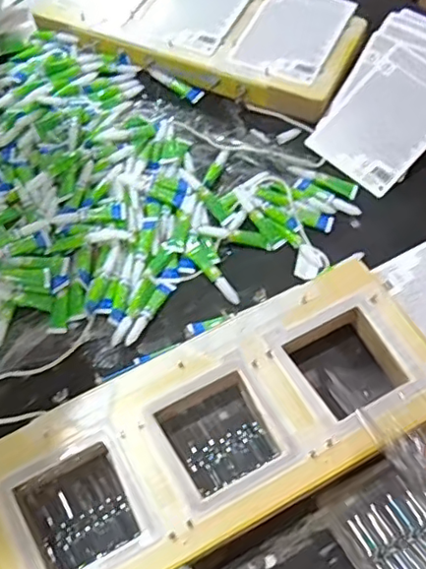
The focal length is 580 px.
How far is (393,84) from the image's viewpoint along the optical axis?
0.719 meters

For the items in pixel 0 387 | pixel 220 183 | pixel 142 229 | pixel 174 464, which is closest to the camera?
pixel 174 464

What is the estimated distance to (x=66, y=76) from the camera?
2.433 feet

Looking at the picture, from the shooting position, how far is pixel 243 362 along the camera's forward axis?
0.541m

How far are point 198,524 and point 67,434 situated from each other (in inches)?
5.41

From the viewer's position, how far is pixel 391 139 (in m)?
0.702

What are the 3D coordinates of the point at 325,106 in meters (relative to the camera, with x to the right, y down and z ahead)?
(0.136, -0.216, 0.729)

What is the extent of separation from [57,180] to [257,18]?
0.345m

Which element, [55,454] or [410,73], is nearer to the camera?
[55,454]

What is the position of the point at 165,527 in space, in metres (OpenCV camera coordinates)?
(-0.038, 0.198, 0.469)

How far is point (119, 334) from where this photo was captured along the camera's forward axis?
58.9 centimetres

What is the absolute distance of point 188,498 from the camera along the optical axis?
1.573 ft

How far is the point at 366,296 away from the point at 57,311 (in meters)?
0.310

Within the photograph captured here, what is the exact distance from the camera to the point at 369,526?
1.627 feet

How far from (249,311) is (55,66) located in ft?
1.443

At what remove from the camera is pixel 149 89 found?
2.565 feet

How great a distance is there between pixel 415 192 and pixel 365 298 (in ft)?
0.638

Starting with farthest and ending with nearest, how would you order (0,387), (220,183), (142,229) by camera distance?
(220,183), (142,229), (0,387)

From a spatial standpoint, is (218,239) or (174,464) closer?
(174,464)

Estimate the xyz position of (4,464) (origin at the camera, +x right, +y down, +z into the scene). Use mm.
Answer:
(-179, 154, 489)

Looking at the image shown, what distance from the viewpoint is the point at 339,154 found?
2.336 ft

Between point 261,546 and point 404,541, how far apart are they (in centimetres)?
11.9

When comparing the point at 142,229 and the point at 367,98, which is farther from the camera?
the point at 367,98
